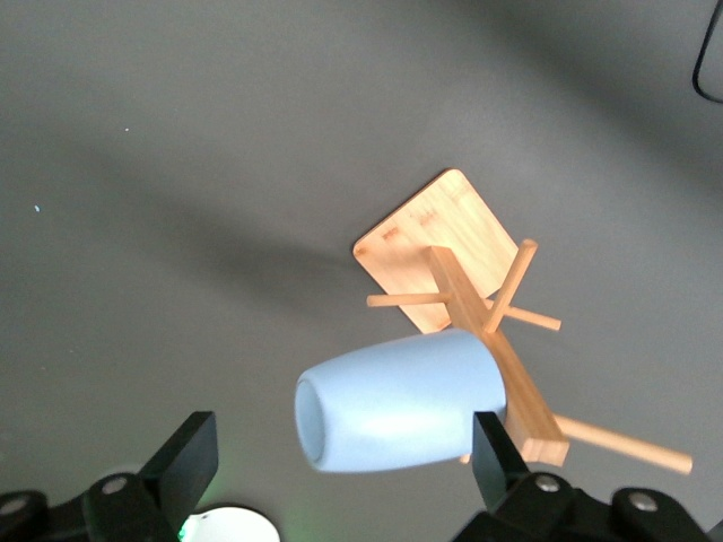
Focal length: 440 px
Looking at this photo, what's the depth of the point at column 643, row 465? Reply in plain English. 672 mm, roughly.
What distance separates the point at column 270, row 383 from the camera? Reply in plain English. It's about 604 mm away.
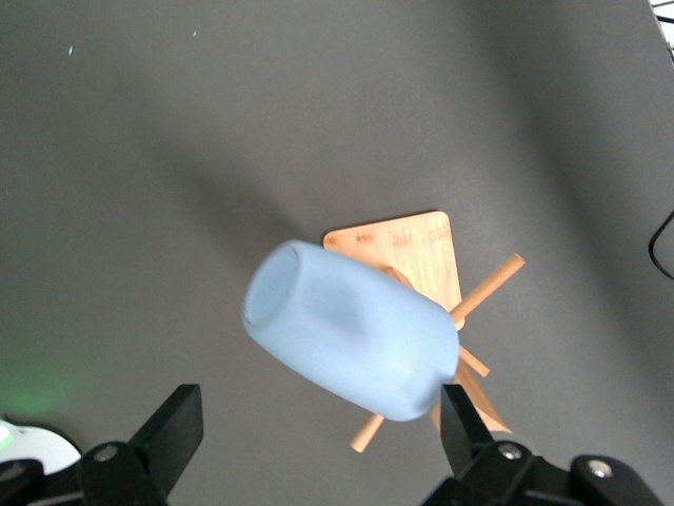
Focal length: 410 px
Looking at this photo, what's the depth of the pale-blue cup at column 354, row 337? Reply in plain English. 195 mm, roughly.
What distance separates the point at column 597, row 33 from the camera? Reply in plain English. It's about 490 mm away.
